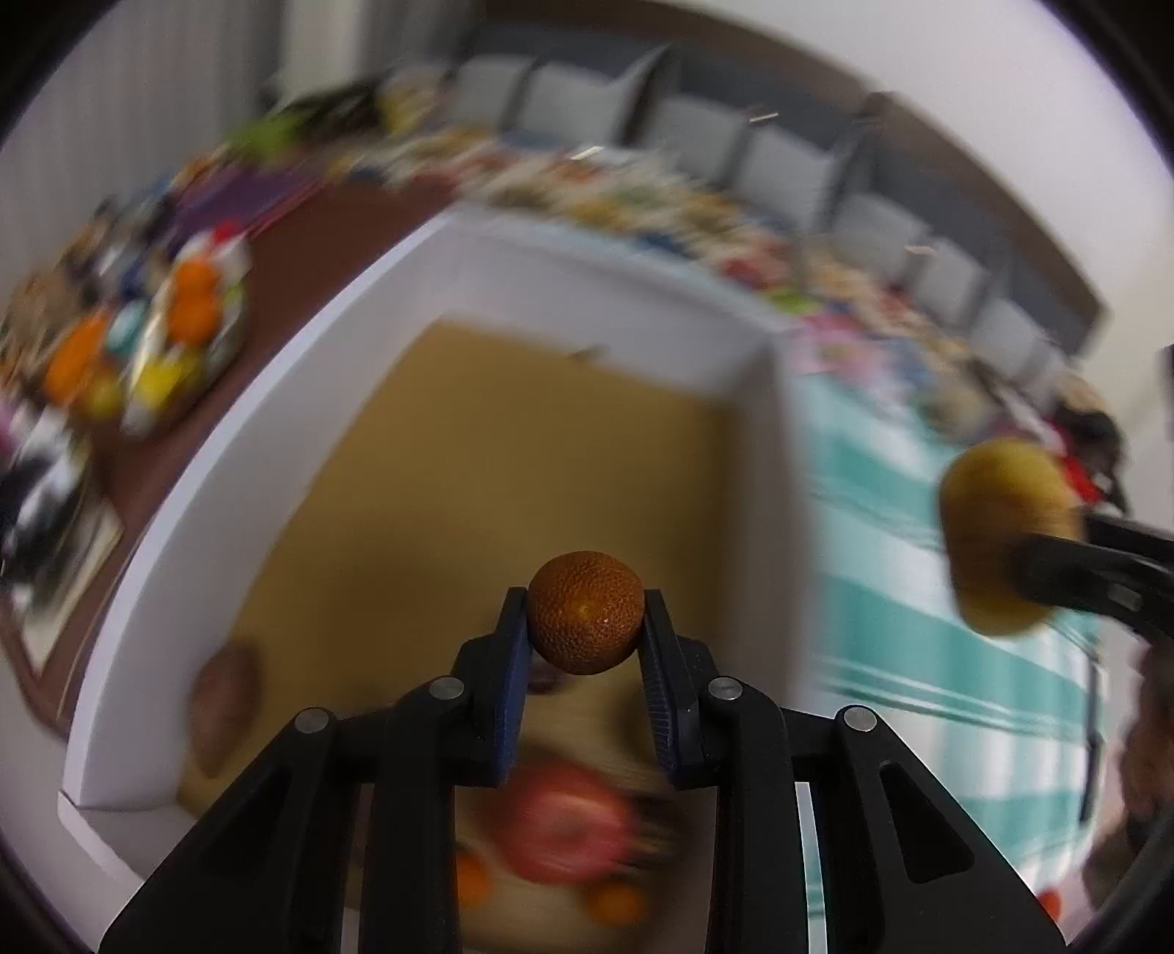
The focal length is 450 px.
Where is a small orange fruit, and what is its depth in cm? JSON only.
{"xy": [584, 613], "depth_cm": 10.6}
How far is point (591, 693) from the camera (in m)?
0.241
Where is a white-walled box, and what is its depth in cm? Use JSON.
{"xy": [470, 287], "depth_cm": 36.3}
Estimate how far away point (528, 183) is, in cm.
79.8
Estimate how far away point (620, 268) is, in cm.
32.7
